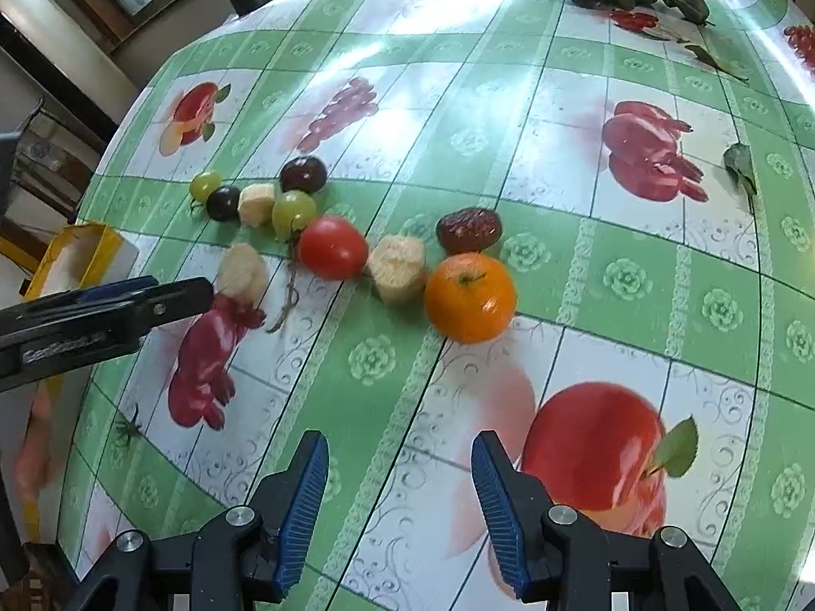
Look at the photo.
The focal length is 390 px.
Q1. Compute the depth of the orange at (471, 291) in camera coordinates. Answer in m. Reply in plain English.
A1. Relative to the camera, the orange at (471, 291) sits at a depth of 0.137 meters.

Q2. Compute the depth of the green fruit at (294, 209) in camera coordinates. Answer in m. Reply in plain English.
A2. Relative to the camera, the green fruit at (294, 209) sits at a depth of 0.196 meters.

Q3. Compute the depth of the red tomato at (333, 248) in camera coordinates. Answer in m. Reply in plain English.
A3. Relative to the camera, the red tomato at (333, 248) sits at a depth of 0.173 meters.

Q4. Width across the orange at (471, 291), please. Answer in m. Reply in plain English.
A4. Edge to edge, the orange at (471, 291) spans 0.035 meters.

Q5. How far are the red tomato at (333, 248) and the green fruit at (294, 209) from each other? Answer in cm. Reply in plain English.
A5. The distance from the red tomato at (333, 248) to the green fruit at (294, 209) is 4.5 centimeters.

